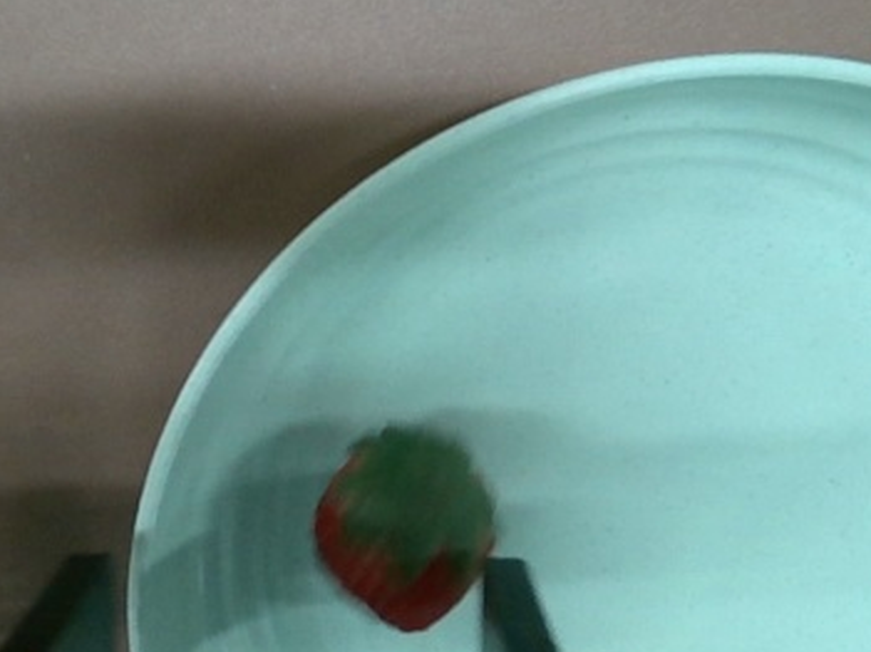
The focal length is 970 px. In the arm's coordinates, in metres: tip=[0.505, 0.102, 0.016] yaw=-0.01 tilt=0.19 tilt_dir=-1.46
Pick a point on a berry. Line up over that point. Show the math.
Berry: pixel (405, 526)
Spot straight below the gripper: (298, 539)
Gap right in the picture ≈ 0.019 m
Gap up in the picture ≈ 0.013 m
Picture right, in the arm's axes = (cos(yaw), sin(yaw)) = (cos(-0.01), sin(-0.01)) = (1.000, -0.010)
Picture up, in the arm's axes = (-sin(yaw), cos(yaw)) = (0.010, 1.000)
Move = gap right × picture right + gap up × picture up = 0.019 × (1.000, -0.010) + 0.013 × (0.010, 1.000) = (0.019, 0.013) m
New position = tip + move = (0.505, 0.102) + (0.019, 0.013) = (0.524, 0.115) m
Distance to move = √(0.019² + 0.013²) = 0.023 m
Lined up before moving (within 0.02 m)? 0.023 ≥ 0.02, so no
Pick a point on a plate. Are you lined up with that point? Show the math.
Plate: pixel (745, 353)
Spot straight below the gripper: (298, 539)
Gap right in the picture ≈ 0.085 m
Gap up in the picture ≈ 0.034 m
Picture right, in the arm's axes = (cos(yaw), sin(yaw)) = (cos(-0.01), sin(-0.01)) = (1.000, -0.010)
Picture up, in the arm's axes = (-sin(yaw), cos(yaw)) = (0.010, 1.000)
Move = gap right × picture right + gap up × picture up = 0.085 × (1.000, -0.010) + 0.034 × (0.010, 1.000) = (0.085, 0.033) m
New position = tip + move = (0.505, 0.102) + (0.085, 0.033) = (0.590, 0.135) m
Distance to move = √(0.085² + 0.033²) = 0.091 m
Lined up (within 0.02 m)? 0.091 ≥ 0.02, so no
